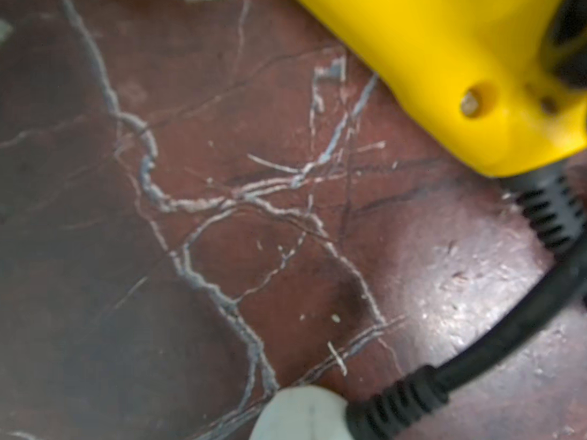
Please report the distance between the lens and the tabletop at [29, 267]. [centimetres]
8.9 cm or so.
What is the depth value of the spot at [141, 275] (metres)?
0.087 m or so.
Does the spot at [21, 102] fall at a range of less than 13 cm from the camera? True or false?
true
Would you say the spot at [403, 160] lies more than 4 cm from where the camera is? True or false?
true
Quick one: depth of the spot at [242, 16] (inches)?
It's roughly 3.0 in from the lens.
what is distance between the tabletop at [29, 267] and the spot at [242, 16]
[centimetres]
Approximately 7.2 cm.
